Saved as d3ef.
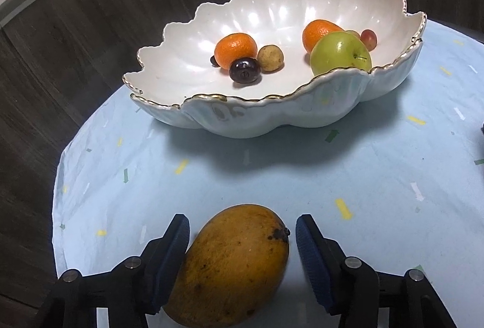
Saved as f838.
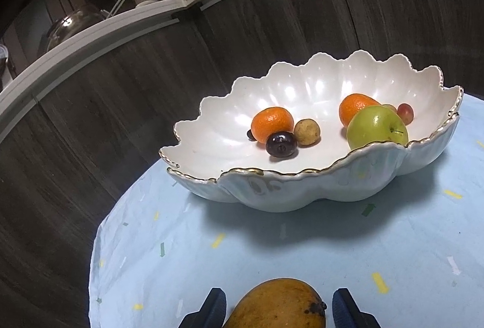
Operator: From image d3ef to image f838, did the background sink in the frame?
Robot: Yes
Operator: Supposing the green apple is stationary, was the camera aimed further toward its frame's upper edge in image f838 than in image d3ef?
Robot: Yes
